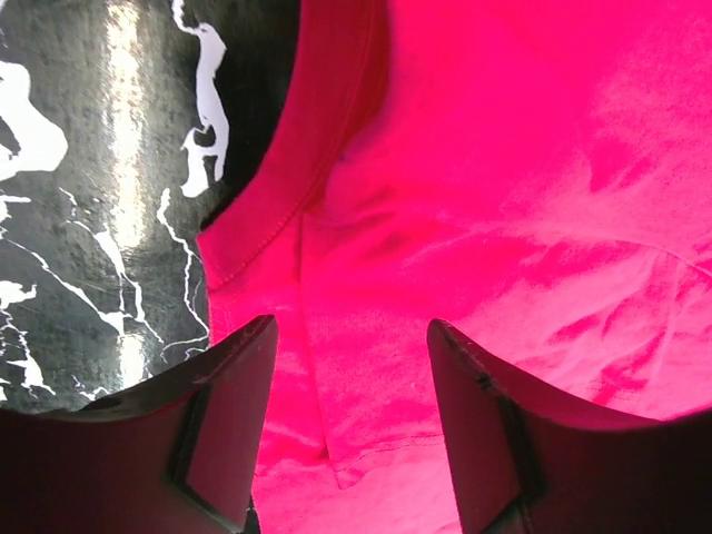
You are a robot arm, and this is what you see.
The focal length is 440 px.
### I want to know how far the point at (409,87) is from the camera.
137 millimeters.

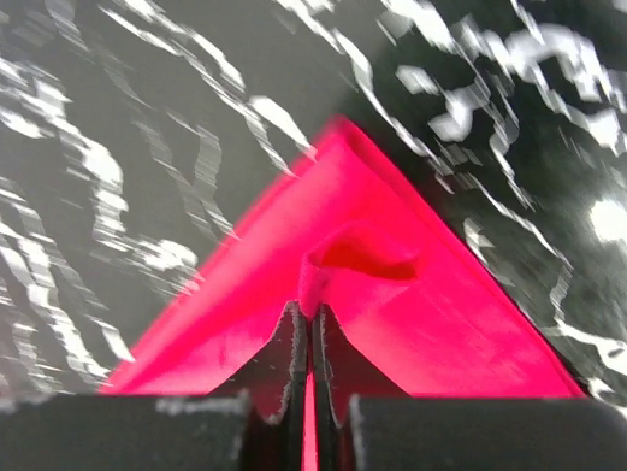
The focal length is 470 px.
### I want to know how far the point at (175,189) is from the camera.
251 millimeters.

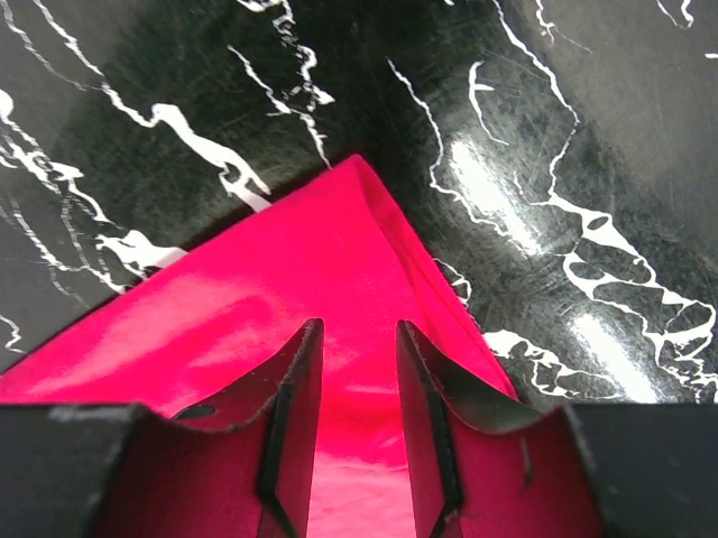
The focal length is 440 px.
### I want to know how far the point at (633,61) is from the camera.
128 millimeters.

